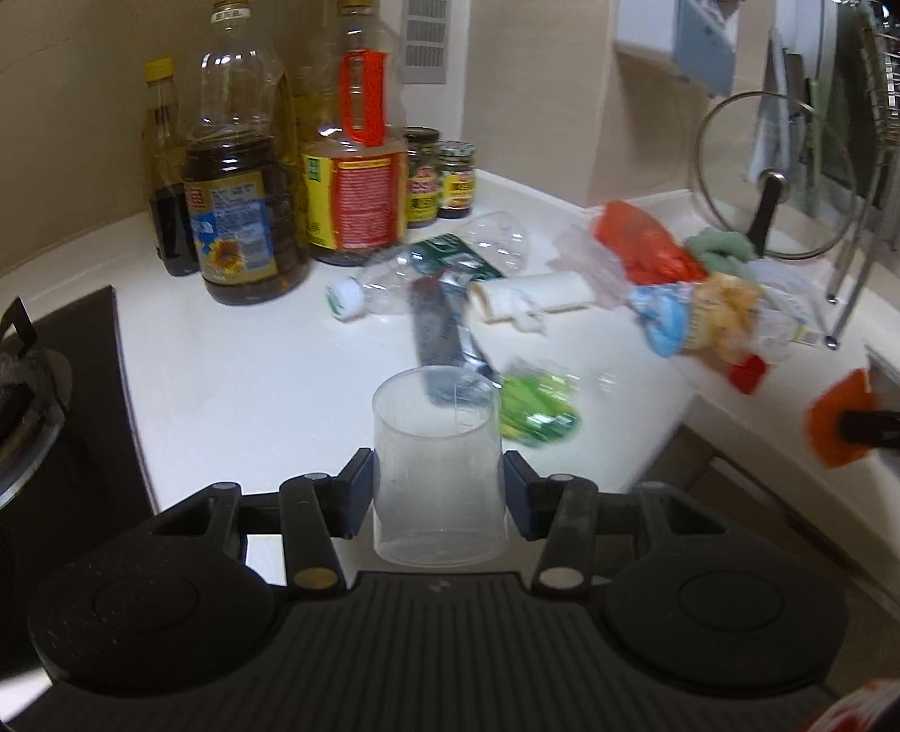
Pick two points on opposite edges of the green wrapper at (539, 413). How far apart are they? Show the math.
Actual size: about 4.9 cm
Edges: (539, 369), (540, 445)
Apparent size = sqrt((540 - 539)^2 + (445 - 369)^2) = 76 px
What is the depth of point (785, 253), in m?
0.597
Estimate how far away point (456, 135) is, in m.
0.565
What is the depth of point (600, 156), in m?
0.432
